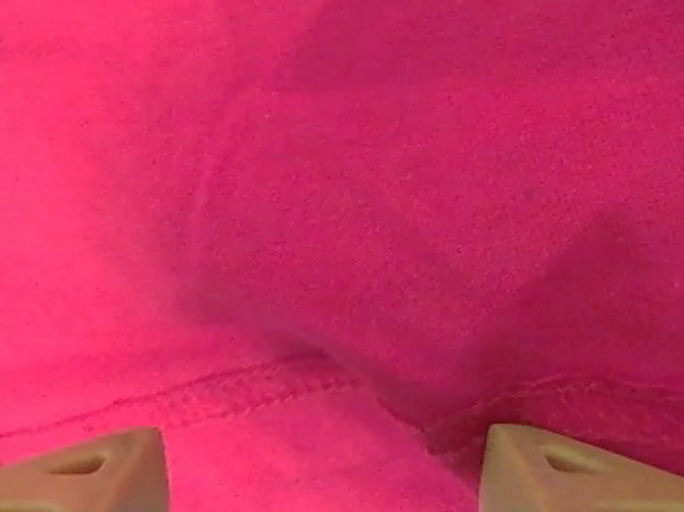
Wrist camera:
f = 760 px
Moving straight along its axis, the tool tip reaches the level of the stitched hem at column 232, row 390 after 1.0 inches.
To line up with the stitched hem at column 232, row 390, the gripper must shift left.
